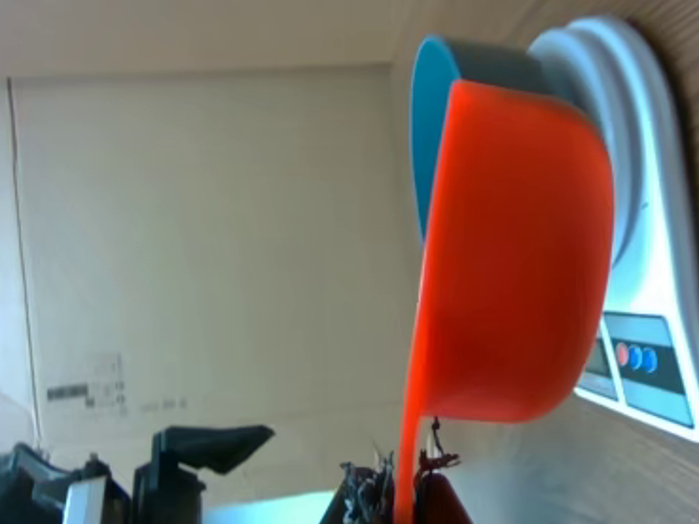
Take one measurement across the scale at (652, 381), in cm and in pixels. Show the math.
Physical size ≈ 21.4 cm
Edge pixels: (591, 17), (654, 426)
Size in pixels = √((654 - 591)² + (426 - 17)²) = 414 px
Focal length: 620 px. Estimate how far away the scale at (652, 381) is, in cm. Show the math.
Depth = focal length × physical size / size in pixels = 620 × 21.4 / 414 = 32.0 cm
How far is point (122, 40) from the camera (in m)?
0.814
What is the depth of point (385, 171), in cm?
111.8
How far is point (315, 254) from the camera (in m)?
1.111
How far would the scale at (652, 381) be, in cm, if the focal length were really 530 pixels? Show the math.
Depth = focal length × physical size / size in pixels = 530 × 21.4 / 414 = 27.4 cm
